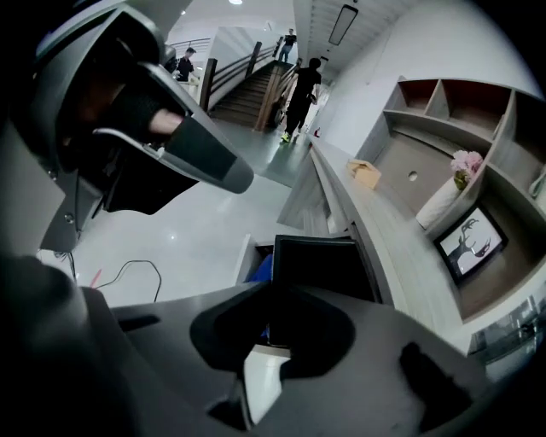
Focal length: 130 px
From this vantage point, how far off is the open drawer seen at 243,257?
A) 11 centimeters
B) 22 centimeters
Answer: B)
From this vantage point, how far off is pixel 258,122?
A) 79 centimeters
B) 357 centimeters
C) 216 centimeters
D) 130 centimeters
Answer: C)
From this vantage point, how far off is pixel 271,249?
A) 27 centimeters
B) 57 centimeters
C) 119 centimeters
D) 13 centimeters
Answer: A)
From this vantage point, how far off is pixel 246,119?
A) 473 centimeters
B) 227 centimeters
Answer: B)
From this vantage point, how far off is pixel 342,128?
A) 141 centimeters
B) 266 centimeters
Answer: A)
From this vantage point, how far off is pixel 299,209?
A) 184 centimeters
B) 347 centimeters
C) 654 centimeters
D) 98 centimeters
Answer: D)
